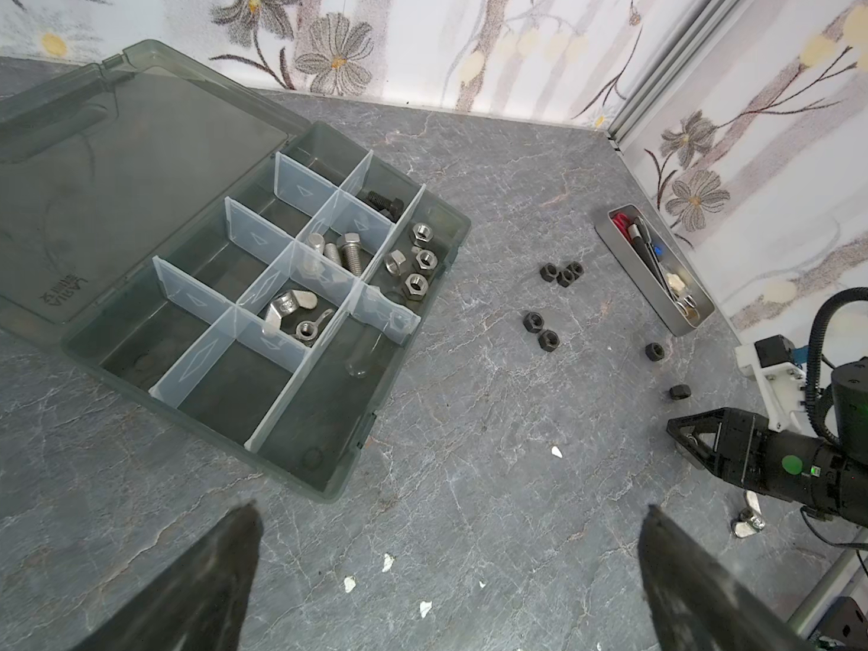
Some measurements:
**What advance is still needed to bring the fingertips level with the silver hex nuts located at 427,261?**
0.355 m.

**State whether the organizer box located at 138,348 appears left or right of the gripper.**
Left.

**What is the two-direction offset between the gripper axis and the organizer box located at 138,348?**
Left 0.231 m, then down 0.077 m.

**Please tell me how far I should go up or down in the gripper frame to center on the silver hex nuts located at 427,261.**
Down 0.076 m.

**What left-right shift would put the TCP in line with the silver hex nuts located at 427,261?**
Left 0.019 m.

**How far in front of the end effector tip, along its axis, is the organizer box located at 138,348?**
0.192 m.

